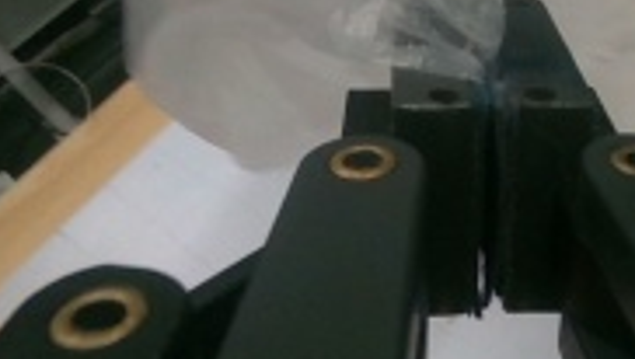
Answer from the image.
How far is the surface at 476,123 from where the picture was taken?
approx. 0.088 m
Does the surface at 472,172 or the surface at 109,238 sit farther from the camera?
the surface at 109,238
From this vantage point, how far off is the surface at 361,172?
approx. 0.079 m
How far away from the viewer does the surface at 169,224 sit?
approx. 0.364 m
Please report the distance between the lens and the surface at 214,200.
approx. 0.360 m
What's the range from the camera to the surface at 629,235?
approx. 0.065 m
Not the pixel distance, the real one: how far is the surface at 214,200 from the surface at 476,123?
approx. 0.280 m
